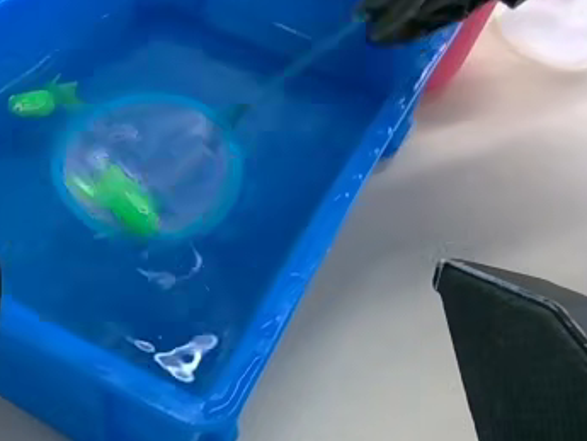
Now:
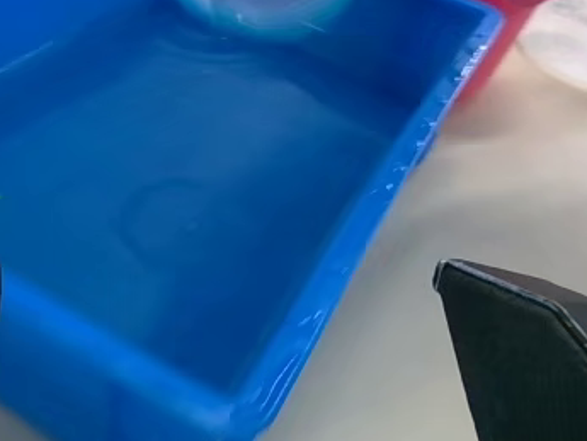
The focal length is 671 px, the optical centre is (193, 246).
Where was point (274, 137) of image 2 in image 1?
[254, 138]
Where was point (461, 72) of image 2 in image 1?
[422, 71]
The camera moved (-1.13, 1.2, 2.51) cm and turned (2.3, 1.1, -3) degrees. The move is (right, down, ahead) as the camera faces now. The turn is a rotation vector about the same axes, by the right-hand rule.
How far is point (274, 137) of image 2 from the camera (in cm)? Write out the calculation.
Match in image 1: (254, 138)
Lens distortion: small
Corrected for the turn = (254, 138) rotated by (-2.3, -1.1, 3) degrees = (246, 169)
Shift in y = 169 - 137 = 32 px
Pixels from centre = 169 - 246 = -77 px
Depth = (focal length * move down - pixels from centre * move ahead) / shift = (671 * 1.2 - (-77) * 2.51) / 32 = (805.2 - (-193.27)) / 32 = 998.47 / 32 = 31.2 cm
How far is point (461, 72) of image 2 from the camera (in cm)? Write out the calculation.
Match in image 1: (422, 71)
Lens distortion: small
Corrected for the turn = (422, 71) rotated by (-2.3, -1.1, 3) degrees = (414, 112)
Shift in x = 414 - 461 = -47 px
Pixels from centre = 414 - 193 = 221 px
Depth = (focal length * move right - pixels from centre * move ahead) / shift = (671 * (-1.13) - 221 * 2.51) / (-47) = (-758.23 - 554.71) / (-47) = -1312.94 / (-47) = 27.9 cm
